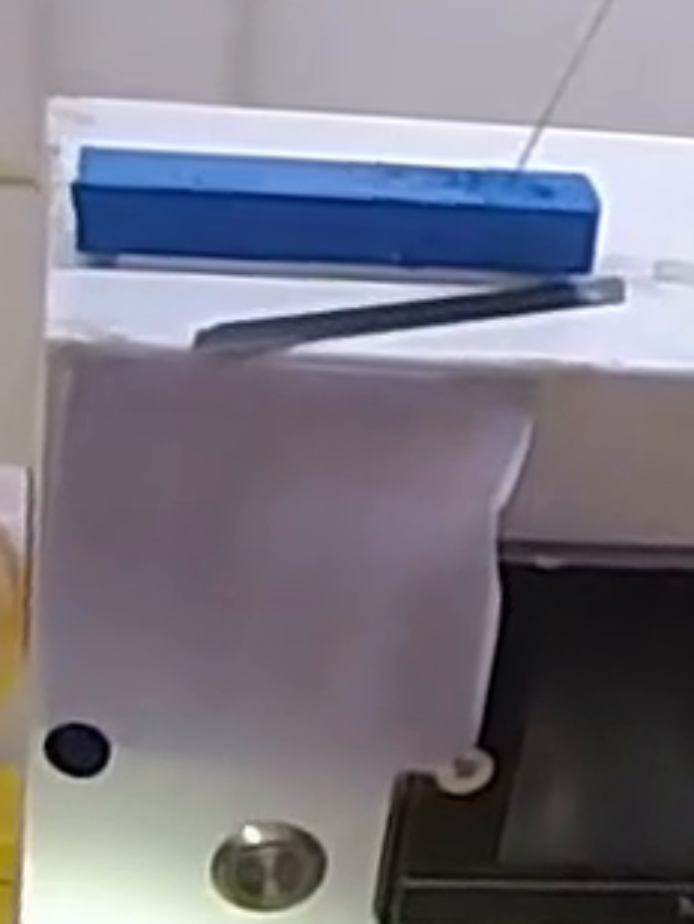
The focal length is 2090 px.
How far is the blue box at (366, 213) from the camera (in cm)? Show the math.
Edge pixels: (71, 203), (599, 230)
Actual size ≈ 8.7 cm
Size in pixels = √((599 - 71)² + (230 - 203)²) = 529 px
Depth = focal length · actual size / size in pixels = 2090 · 8.7 / 529 = 34.4 cm
